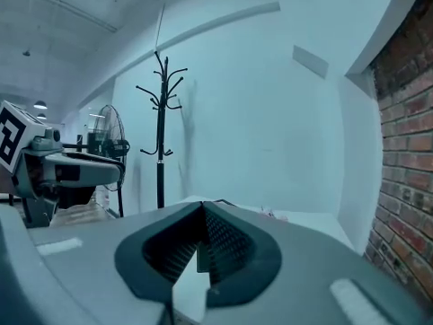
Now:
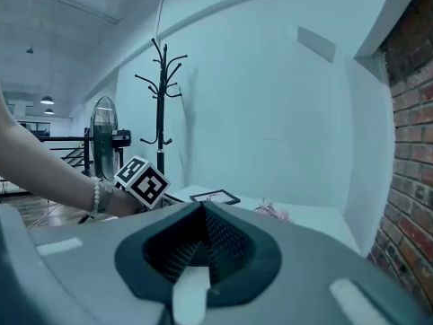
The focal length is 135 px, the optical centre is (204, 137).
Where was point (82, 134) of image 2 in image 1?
[74, 141]
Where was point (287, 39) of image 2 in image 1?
[283, 56]
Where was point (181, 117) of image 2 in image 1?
[180, 128]
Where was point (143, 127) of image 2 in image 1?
[140, 137]
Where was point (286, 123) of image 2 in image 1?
[281, 135]
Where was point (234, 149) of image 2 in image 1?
[233, 160]
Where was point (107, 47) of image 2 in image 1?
[104, 54]
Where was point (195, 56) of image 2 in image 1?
[194, 69]
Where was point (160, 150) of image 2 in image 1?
[160, 161]
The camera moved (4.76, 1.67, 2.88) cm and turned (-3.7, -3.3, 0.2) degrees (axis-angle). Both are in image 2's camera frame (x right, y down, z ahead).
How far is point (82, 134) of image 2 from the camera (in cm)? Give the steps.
Same point in image 1: (74, 141)
Lens distortion: too large to triangulate
Estimated depth ≈ 315.7 cm
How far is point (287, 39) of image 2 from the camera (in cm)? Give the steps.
Same point in image 1: (283, 56)
Lens distortion: too large to triangulate
Estimated depth ≈ 60.8 cm
